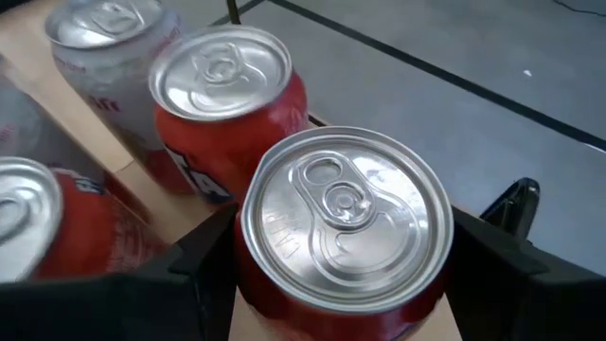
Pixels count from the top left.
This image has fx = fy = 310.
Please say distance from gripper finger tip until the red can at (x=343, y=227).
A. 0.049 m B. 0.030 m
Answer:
B
